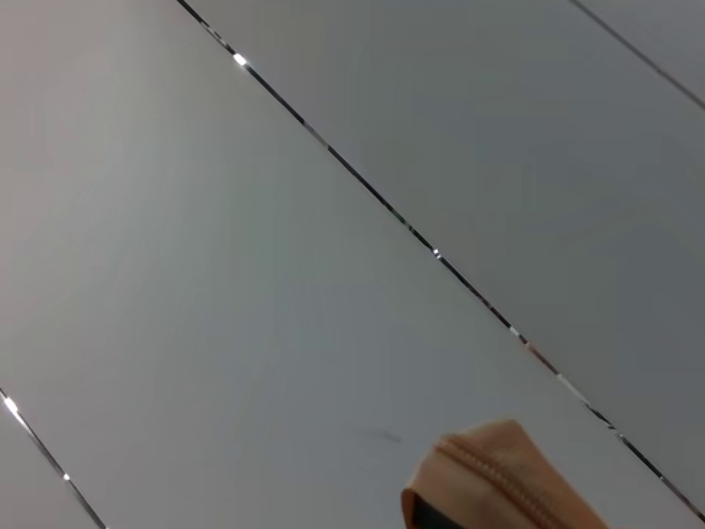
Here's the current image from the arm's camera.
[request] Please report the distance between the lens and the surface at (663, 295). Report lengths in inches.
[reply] 28.9
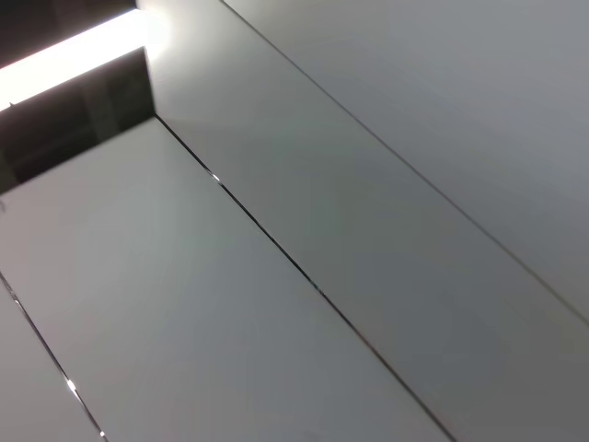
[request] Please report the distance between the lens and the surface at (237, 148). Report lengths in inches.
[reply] 37.9
